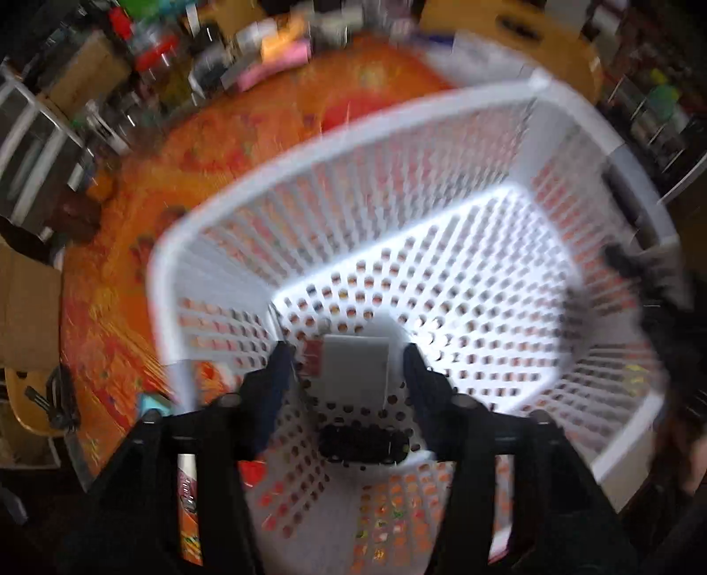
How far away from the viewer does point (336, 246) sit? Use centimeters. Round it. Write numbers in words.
Twenty-two centimetres
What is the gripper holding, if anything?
Nothing clearly held; a pale block is between the fingers
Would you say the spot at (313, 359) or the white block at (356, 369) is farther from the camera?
The spot at (313, 359)
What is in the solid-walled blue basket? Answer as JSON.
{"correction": "the basket is white and perforated, not solid-walled and blue", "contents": "a pale, boxy object and a dark object"}
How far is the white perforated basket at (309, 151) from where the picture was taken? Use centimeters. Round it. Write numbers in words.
Thirteen centimetres
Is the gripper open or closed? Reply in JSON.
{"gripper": "open"}
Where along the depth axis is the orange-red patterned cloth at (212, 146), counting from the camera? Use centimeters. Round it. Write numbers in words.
Thirty-three centimetres
